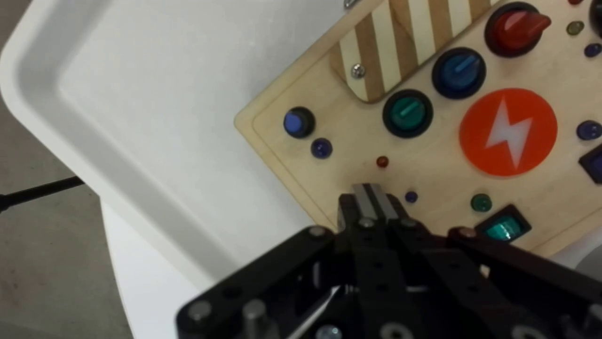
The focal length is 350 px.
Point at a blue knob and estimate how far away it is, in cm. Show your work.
Pixel: (458, 74)
Edge pixels: (441, 56), (476, 91)
Apparent size = sqrt((476 - 441)^2 + (91 - 56)^2) = 49 px
Actual size: about 2.1 cm
Depth = focal length * actual size / apparent size = 350 * 2.1 / 49 = 15.0 cm
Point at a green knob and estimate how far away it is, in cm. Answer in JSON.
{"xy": [407, 114], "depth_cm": 15.0}
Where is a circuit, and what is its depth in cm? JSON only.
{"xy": [444, 146], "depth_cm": 15.4}
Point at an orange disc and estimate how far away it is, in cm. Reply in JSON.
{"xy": [508, 132], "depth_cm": 14.8}
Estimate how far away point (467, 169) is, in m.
0.154
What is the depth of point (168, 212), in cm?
21.8
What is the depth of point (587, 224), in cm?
15.1
